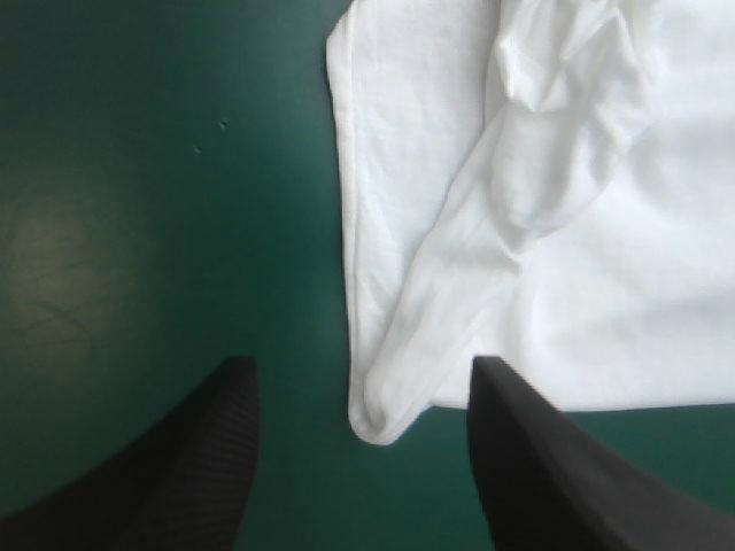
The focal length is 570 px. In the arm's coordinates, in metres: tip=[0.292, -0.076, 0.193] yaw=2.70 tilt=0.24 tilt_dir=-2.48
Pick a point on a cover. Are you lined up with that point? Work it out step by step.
Cover: pixel (419, 276)
Going straight down, the gripper lands at: (334, 286)
Gap right in the picture ≈ 0.033 m
Gap up in the picture ≈ 0.005 m
Picture right, in the arm's axes = (cos(yaw), sin(yaw)) = (cos(2.70), sin(2.70)) = (-0.904, 0.427)
Picture up, in the arm's axes = (-sin(yaw), cos(yaw)) = (-0.427, -0.904)
Move = gap right · picture right + gap up · picture up = 0.033 · (-0.904, 0.427) + 0.005 · (-0.427, -0.904) = (-0.032, 0.010) m
Goal = tip + move = (0.292, -0.076) + (-0.032, 0.010) = (0.260, -0.066) m
Distance to move = √((-0.032)² + 0.010²) = 0.034 m
Lined up (within 0.02 m)? 0.034 ≥ 0.02, so no
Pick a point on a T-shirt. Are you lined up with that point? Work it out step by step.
T-shirt: pixel (597, 230)
Going straight down, the gripper lands at: (334, 286)
Gap right in the picture ≈ 0.108 m
Gap up in the picture ≈ 0.020 m
Picture right, in the arm's axes = (cos(yaw), sin(yaw)) = (cos(2.70), sin(2.70)) = (-0.904, 0.427)
Picture up, in the arm's axes = (-sin(yaw), cos(yaw)) = (-0.427, -0.904)
Move = gap right · picture right + gap up · picture up = 0.108 · (-0.904, 0.427) + 0.020 · (-0.427, -0.904) = (-0.106, 0.028) m
Goal = tip + move = (0.292, -0.076) + (-0.106, 0.028) = (0.186, -0.048) m
Distance to move = √((-0.106)² + 0.028²) = 0.110 m
Lined up (within 0.02 m)? 0.110 ≥ 0.02, so no
